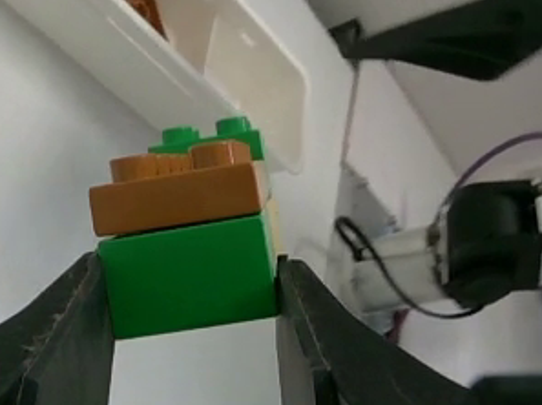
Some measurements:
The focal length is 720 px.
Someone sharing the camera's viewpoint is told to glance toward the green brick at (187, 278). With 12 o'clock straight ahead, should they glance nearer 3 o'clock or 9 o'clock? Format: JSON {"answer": "9 o'clock"}
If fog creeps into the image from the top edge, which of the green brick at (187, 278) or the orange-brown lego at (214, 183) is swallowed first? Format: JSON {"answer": "the orange-brown lego"}
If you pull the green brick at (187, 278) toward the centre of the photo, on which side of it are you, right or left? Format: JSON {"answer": "right"}
